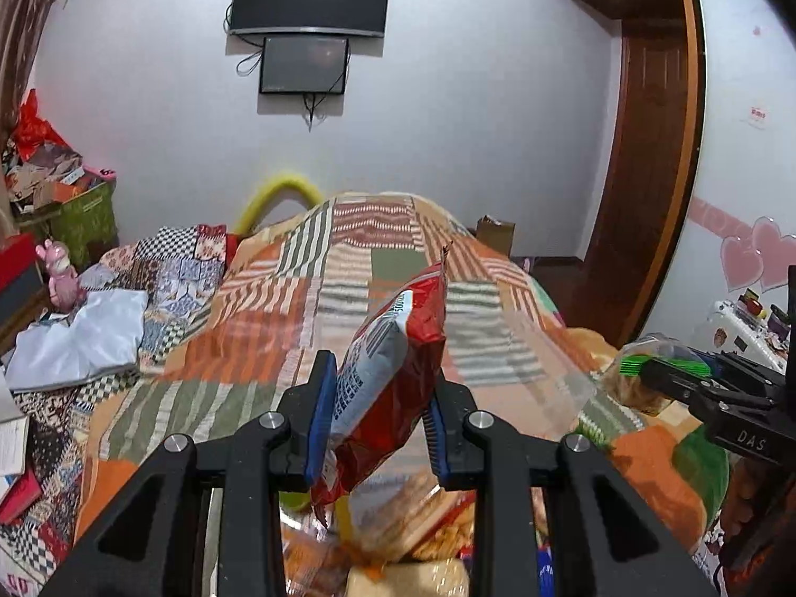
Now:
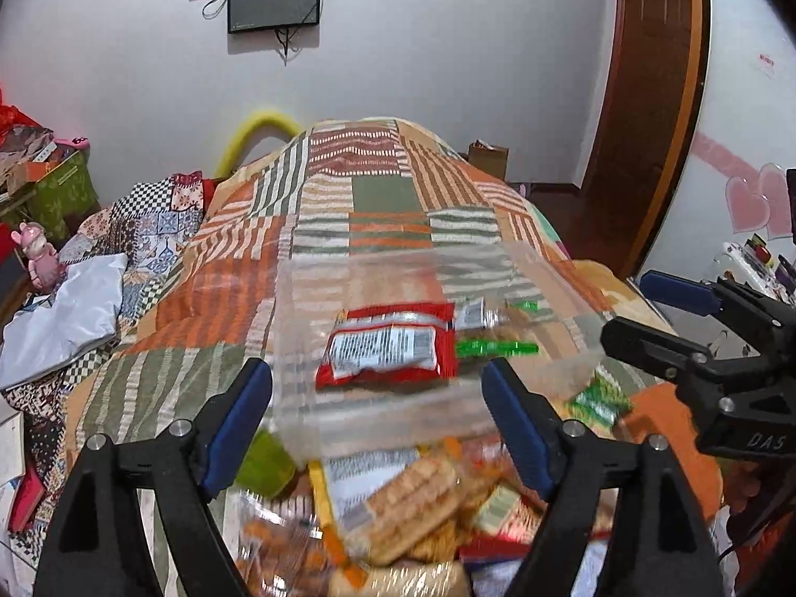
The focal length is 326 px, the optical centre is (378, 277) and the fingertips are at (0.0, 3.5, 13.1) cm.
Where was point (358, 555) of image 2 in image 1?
[373, 549]
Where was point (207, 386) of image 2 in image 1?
[240, 416]
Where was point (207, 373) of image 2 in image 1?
[241, 405]
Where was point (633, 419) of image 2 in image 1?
[615, 456]
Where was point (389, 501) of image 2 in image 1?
[396, 505]
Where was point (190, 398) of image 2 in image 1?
[224, 424]
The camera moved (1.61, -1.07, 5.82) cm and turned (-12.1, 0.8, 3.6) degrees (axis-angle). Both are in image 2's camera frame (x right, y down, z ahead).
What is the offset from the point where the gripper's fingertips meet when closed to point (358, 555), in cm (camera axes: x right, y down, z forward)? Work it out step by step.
Same point in image 1: (373, 549)
Lens distortion: significant, but it mostly cancels in the depth
Without the rotation = (373, 549) rotated by (12.1, -0.8, -3.6) degrees = (382, 448)
Disparity in y = 448 - 555 = -107 px
Pixels from centre = 448 - 277 = 171 px
Depth = (focal length * move down - pixels from centre * move ahead) / disparity = (326 * (-1.07) - 171 * 5.82) / (-107) = (-348.82 - 995.22) / (-107) = -1344.04 / (-107) = 12.6 cm
Right of the camera: about -1.1 cm
Down from the camera: about 14.8 cm
Offset = (right, down, depth) - fingertips = (-1.1, 14.8, 12.6) - (0.0, 3.5, 13.1) = (-1.1, 11.3, -0.5) cm
Between the fingers? no
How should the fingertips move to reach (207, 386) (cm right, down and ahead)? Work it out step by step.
Same point in image 1: (240, 416)
Lens distortion: too large to triangulate
Depth: about 24.9 cm
Right of the camera: about -15.3 cm
Down from the camera: about 9.7 cm
Offset = (right, down, depth) - fingertips = (-15.3, 9.7, 24.9) - (0.0, 3.5, 13.1) = (-15.3, 6.2, 11.8) cm
Between the fingers? no
